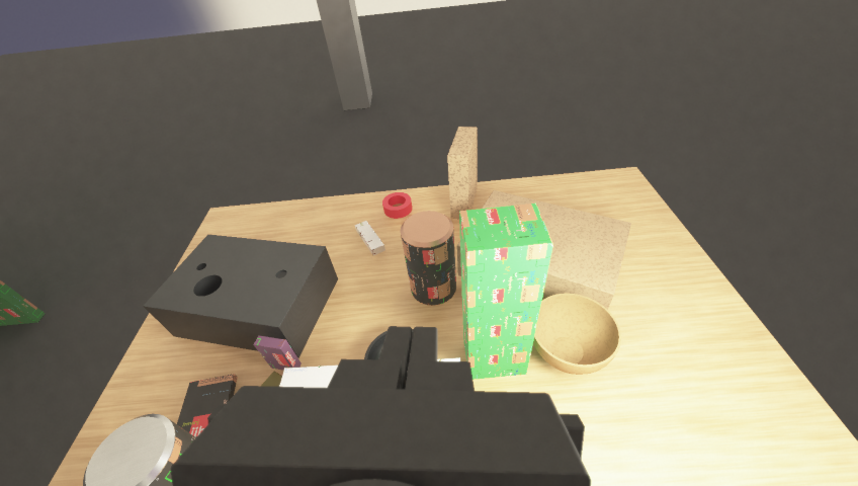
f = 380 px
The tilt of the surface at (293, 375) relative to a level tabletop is 0 degrees.
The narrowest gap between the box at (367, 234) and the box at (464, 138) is 5 inches.
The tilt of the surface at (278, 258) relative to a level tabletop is 0 degrees.
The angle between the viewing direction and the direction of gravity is 46 degrees.
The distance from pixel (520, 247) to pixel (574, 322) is 9 inches.
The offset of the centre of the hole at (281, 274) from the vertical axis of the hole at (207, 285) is 4 inches.
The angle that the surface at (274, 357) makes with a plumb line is 0 degrees.
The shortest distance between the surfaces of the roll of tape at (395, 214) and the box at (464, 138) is 3 inches.
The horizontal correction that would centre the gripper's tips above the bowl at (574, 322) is 8 inches.
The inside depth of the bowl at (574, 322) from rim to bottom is 2 inches.
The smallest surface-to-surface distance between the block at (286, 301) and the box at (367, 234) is 3 inches.
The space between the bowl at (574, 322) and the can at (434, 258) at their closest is 4 inches.
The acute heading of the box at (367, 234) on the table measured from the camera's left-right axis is 60 degrees.
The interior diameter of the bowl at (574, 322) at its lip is 4 inches.
